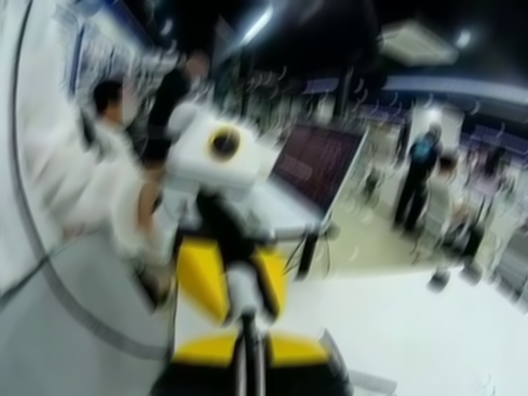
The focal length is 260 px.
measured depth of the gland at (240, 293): 12.7 centimeters
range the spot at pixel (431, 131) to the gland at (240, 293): 385.5 centimeters
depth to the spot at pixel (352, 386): 33.9 centimeters
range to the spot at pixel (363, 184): 439.4 centimeters
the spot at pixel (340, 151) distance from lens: 59.5 centimeters
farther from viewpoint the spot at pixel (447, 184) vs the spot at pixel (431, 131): The spot at pixel (431, 131)
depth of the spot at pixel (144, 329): 32.1 centimeters
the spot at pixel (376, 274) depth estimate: 71.4 centimeters
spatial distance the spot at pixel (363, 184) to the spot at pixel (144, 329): 452.1 centimeters
